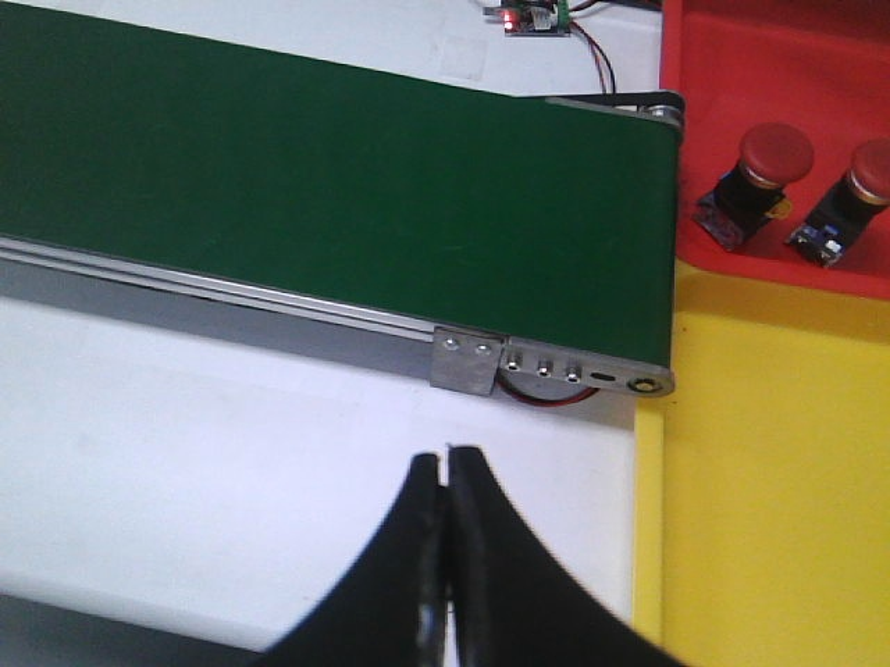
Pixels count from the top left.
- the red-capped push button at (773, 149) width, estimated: 4 centimeters
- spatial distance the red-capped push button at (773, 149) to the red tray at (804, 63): 19 centimeters
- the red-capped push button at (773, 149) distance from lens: 36 centimeters
